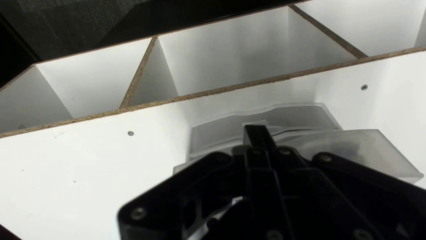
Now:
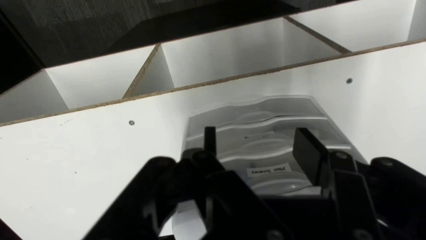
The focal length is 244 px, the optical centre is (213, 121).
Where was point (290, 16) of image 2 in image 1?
[296, 4]
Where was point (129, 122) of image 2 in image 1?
[128, 132]
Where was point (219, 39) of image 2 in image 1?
[220, 31]
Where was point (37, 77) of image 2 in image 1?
[27, 74]
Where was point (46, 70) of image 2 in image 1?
[36, 66]
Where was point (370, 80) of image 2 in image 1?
[386, 86]
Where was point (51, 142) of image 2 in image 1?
[47, 154]
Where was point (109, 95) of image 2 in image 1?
[105, 91]
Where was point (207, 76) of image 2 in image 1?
[208, 69]
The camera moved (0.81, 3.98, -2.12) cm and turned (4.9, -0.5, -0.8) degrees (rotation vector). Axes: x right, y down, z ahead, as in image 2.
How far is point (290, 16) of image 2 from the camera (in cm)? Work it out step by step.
Same point in image 1: (296, 4)
Lens distortion: small
With the camera's turn undone = (296, 4) rotated by (-4.9, 0.5, 0.8) degrees = (297, 30)
Parallax in y = 30 − 16 = 14 px
Pixels from centre = 30 − 121 = -91 px
Depth = (focal length × move down − pixels from centre × move ahead) ÷ parallax = (244 × 3.98 − (-91) × (-2.12)) ÷ 14 = (971.12 − 192.92) ÷ 14 = 778.2 ÷ 14 = 55.6 cm
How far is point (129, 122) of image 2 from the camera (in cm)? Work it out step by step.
Same point in image 1: (128, 132)
Lens distortion: small
With the camera's turn undone = (128, 132) rotated by (-4.9, 0.5, 0.8) degrees = (129, 152)
Parallax in y = 152 − 122 = 30 px
Pixels from centre = 152 − 121 = 31 px
Depth = (focal length × move down − pixels from centre × move ahead) ÷ parallax = (244 × 3.98 − 31 × (-2.12)) ÷ 30 = (971.12 − (-65.72)) ÷ 30 = 1036.84 ÷ 30 = 34.6 cm
